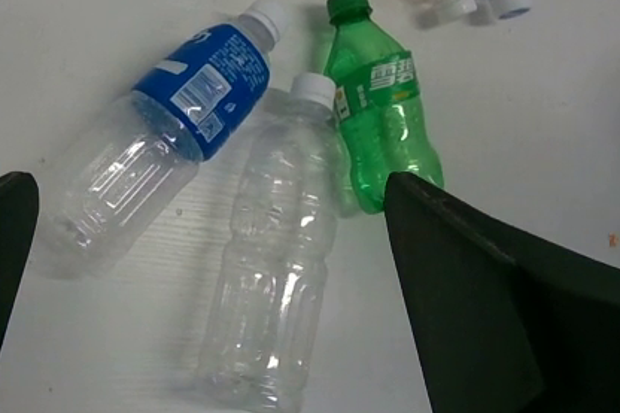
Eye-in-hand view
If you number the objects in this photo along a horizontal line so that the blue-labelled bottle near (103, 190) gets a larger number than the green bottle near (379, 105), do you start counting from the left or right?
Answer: right
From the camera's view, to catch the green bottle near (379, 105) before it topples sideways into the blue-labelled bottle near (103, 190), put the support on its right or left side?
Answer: left
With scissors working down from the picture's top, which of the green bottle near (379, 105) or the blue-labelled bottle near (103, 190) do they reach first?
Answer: the green bottle
